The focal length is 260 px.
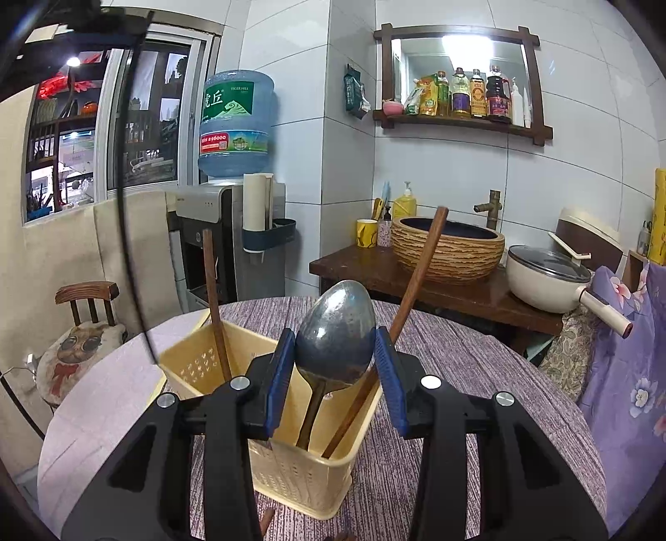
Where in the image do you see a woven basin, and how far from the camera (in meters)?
(448, 254), 0.617 meters

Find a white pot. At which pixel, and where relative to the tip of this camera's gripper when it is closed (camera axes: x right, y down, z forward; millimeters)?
[550,277], offset (513, -17, 319)

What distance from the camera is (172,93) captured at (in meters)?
0.710

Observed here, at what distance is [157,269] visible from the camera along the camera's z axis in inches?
31.95

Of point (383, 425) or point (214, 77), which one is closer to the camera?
point (383, 425)

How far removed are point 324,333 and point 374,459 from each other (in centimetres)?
20.4

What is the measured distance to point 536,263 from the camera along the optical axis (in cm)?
49.1

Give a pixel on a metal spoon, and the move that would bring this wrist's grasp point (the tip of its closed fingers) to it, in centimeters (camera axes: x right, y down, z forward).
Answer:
(335, 333), offset (0.0, -0.7, -1.3)

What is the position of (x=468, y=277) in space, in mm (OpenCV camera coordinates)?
(373, 24, 639)

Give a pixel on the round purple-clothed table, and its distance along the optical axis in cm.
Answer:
(479, 375), 33.1 cm

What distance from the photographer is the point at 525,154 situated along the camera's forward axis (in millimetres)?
717

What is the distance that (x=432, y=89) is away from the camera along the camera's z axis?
0.766 m

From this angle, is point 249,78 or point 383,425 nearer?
point 383,425

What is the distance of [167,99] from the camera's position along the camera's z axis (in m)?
0.707

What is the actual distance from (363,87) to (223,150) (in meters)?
0.567

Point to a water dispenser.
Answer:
[225,233]

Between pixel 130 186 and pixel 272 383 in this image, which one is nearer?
pixel 272 383

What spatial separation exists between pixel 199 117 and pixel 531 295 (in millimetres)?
1306

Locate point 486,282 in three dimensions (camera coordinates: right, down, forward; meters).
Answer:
(0.469, 0.042, 0.686)

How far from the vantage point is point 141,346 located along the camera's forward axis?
1.119 feet

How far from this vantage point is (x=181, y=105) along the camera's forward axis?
2.402ft

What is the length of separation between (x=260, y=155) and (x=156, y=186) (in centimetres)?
43.7

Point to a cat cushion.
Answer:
[83, 346]
